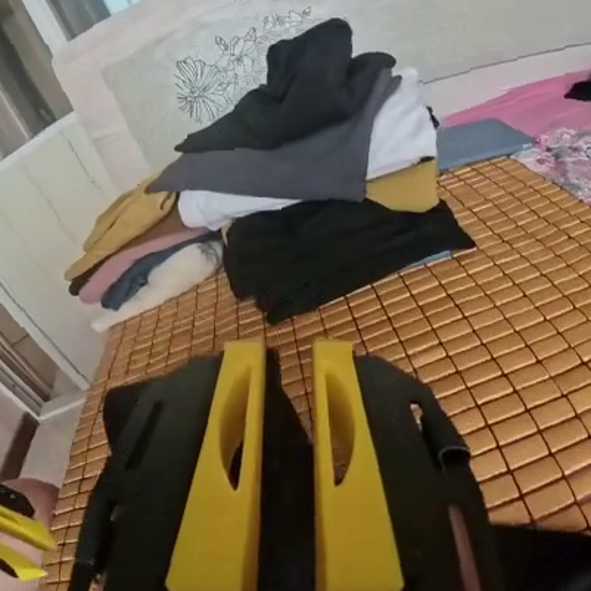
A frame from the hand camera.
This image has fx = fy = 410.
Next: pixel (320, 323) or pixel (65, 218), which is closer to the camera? Pixel (320, 323).
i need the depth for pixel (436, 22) 814 millimetres.
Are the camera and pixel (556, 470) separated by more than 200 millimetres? Yes.
